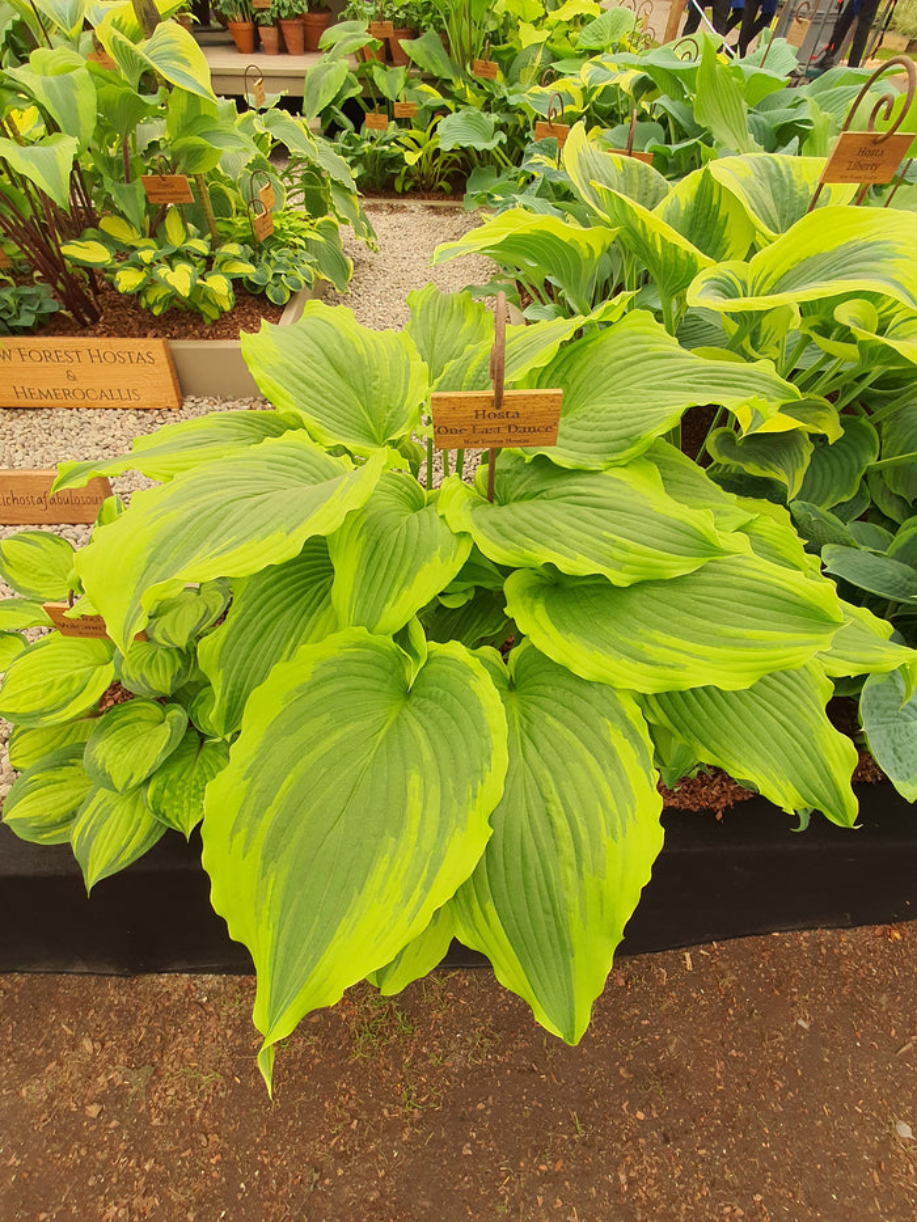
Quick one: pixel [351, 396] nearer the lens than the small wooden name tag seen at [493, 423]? No
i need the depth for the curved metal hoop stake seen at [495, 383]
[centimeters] 56.0
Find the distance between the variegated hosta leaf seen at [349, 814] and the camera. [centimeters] 54.6
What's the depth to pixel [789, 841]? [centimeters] 80.8
